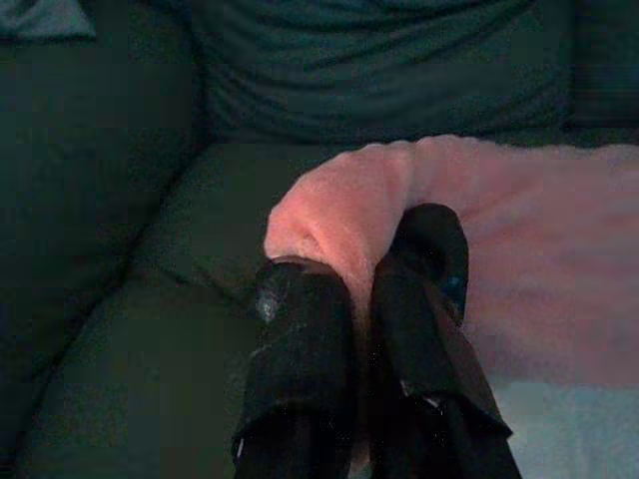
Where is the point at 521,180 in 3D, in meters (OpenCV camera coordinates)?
(0.061, -0.018, 0.123)

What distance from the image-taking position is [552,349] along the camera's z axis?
9.4 cm

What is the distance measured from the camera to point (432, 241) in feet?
0.307

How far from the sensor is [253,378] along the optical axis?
0.060 metres

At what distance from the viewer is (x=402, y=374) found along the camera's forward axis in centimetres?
5.8

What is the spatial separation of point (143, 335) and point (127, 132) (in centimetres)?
19.2

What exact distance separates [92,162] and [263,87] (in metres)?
0.230

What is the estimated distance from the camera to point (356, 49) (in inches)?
17.85

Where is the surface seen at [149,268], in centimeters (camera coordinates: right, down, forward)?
(-14.3, 2.5, 33.3)

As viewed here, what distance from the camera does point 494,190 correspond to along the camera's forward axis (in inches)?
4.74

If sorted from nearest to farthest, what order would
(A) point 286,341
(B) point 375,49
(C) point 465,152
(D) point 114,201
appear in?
1. (A) point 286,341
2. (C) point 465,152
3. (D) point 114,201
4. (B) point 375,49

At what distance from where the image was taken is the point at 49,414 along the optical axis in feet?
0.800

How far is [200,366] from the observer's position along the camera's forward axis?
262 mm

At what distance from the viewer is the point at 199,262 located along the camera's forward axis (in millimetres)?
337

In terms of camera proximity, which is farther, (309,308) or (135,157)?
(135,157)

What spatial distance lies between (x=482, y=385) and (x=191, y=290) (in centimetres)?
28.2

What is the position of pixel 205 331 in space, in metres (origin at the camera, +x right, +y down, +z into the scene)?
(-0.083, 0.065, 0.284)

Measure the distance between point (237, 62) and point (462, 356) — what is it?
49.3cm

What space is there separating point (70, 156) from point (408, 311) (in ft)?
1.056

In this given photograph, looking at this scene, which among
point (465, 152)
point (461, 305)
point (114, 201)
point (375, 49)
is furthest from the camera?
point (375, 49)

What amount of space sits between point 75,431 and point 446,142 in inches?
10.10

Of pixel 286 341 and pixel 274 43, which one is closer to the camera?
pixel 286 341

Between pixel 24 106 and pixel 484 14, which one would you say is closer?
pixel 24 106
